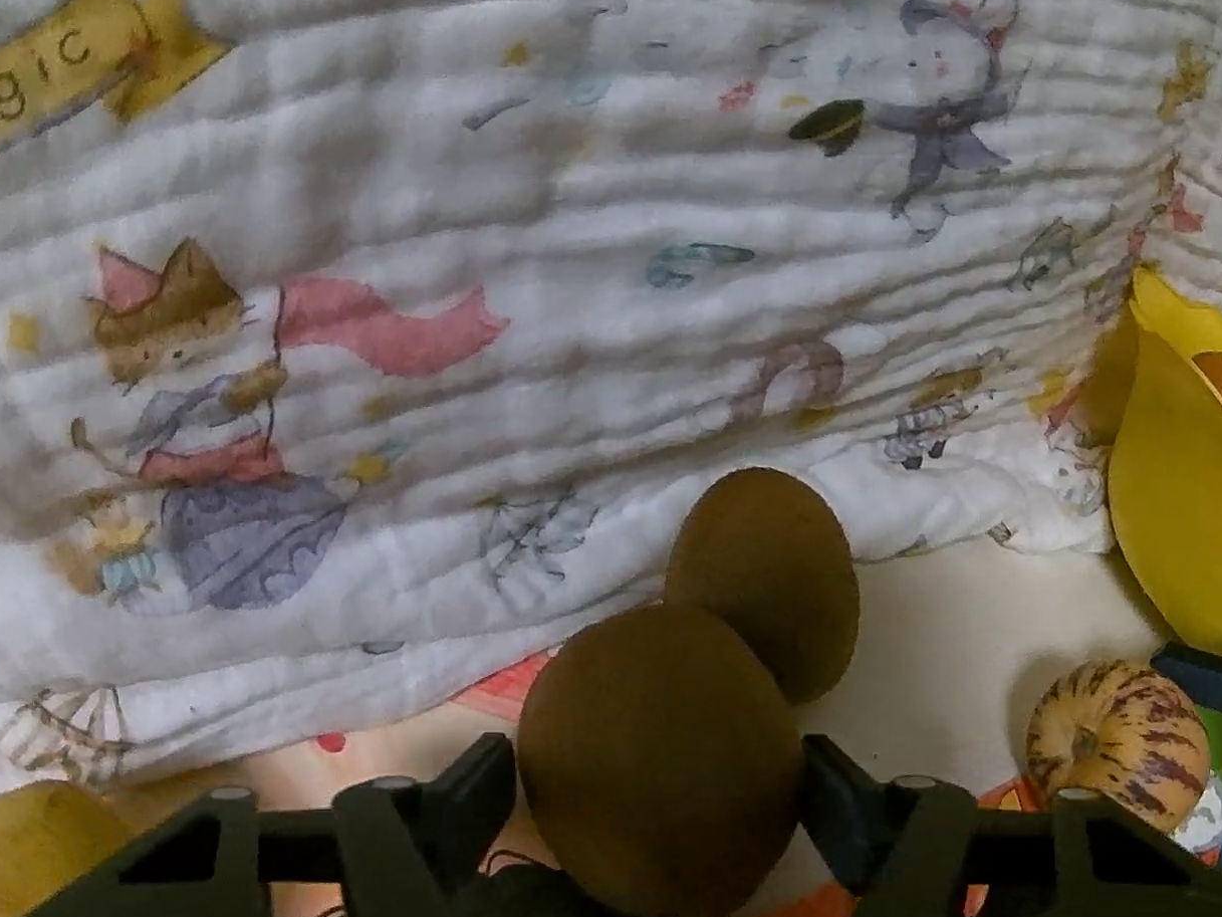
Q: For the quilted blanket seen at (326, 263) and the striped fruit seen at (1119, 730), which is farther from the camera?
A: the striped fruit
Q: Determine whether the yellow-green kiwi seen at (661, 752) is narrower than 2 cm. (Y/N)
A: N
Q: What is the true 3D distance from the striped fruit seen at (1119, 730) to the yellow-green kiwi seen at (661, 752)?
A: 11.5 cm
